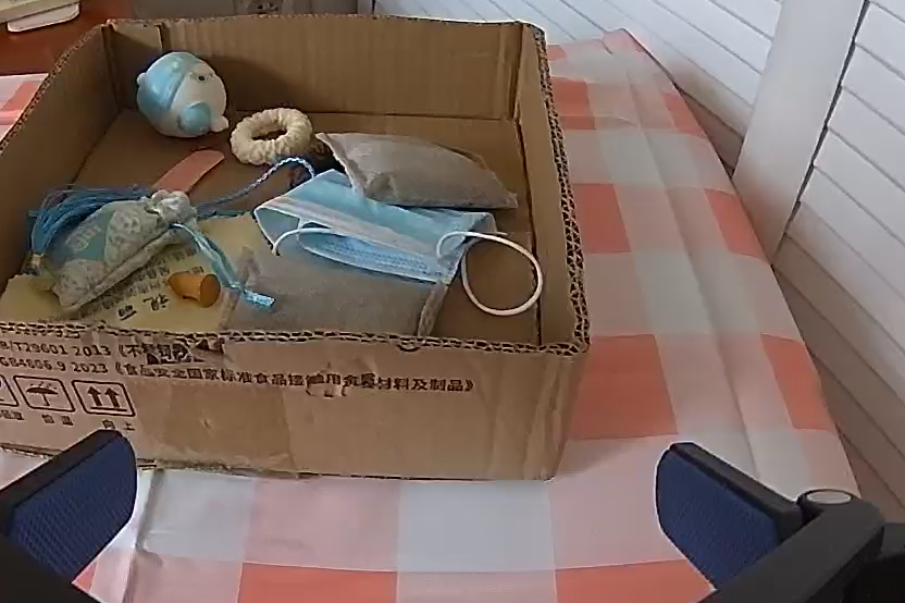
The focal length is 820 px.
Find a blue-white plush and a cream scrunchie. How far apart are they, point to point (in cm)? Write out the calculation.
Blue-white plush: at (182, 96), depth: about 42.1 cm
Cream scrunchie: at (284, 131), depth: about 45.5 cm
Gap across the image: about 5.4 cm
Depth gap = 45.5 - 42.1 = 3.4 cm
Distance = sqrt(gap across the image^2 + depth gap^2) = sqrt(5.4^2 + 3.4^2) = 6.4 cm
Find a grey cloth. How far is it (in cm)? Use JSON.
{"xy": [393, 170], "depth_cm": 36.7}
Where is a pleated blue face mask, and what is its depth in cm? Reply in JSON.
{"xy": [417, 243], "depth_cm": 34.1}
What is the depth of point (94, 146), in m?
0.443
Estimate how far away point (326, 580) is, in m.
0.272
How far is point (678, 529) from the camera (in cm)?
12.6
